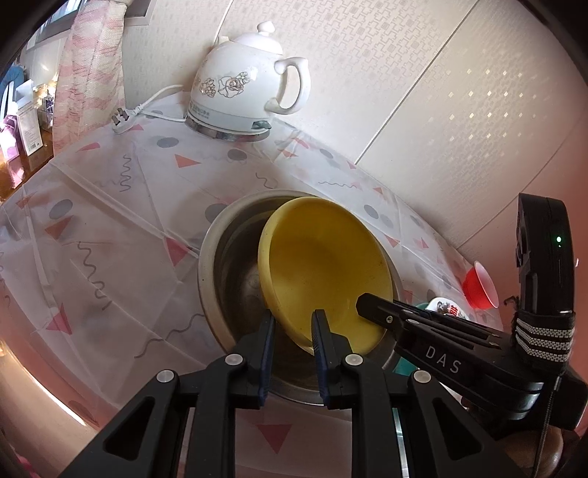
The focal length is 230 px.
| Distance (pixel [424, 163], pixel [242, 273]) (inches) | 17.7 |
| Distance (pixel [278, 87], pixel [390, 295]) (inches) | 11.9 |
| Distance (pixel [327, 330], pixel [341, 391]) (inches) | 1.3 |
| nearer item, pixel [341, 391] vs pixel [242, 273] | pixel [341, 391] |
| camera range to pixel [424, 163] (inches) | 15.6 |
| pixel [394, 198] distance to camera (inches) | 17.1 |
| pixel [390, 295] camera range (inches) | 6.7 |
